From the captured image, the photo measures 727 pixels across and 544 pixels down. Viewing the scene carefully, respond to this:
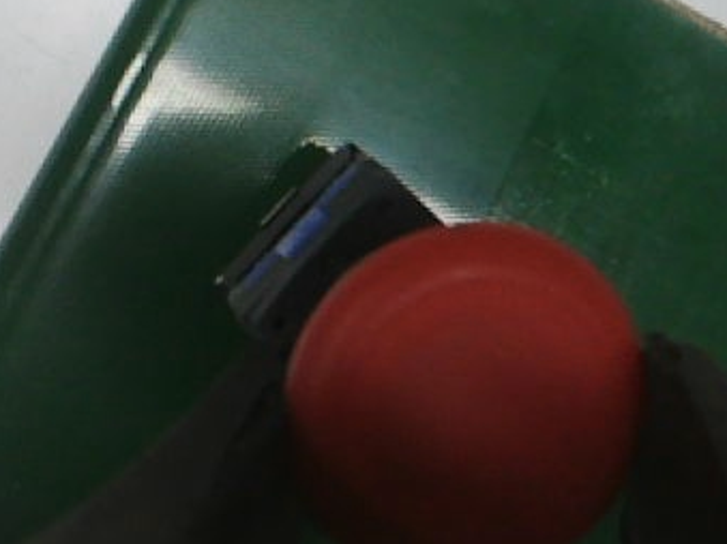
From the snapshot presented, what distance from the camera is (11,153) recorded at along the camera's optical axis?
259 millimetres

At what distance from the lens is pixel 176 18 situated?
0.641 feet

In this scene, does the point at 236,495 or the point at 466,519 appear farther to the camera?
the point at 466,519

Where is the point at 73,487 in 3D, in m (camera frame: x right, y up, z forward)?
(-0.051, -0.038, 0.199)

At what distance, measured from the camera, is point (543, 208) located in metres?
0.21

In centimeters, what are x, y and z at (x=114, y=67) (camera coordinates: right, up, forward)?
(-4.6, 3.8, 19.8)

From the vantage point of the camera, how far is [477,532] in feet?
0.37

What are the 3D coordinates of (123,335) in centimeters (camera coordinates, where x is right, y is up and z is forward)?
(-4.3, -1.1, 19.8)

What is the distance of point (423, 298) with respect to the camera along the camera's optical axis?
110 mm

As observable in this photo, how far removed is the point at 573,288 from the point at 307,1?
0.10 meters

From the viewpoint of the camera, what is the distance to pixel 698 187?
210 mm

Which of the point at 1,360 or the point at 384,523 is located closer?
the point at 384,523

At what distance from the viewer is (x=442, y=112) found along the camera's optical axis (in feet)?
0.66

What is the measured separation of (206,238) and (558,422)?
0.336 feet

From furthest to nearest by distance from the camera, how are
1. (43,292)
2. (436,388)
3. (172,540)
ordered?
(43,292), (436,388), (172,540)

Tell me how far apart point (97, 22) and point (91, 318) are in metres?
0.09

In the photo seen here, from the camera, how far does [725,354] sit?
214 mm

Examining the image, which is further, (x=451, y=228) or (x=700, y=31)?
(x=700, y=31)

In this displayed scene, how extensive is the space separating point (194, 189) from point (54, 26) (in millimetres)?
86

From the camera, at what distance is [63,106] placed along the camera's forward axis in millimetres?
259

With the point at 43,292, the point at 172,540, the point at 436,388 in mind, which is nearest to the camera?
the point at 172,540

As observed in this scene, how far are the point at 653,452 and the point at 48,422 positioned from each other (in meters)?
0.13

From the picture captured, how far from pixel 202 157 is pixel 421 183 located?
4.1cm
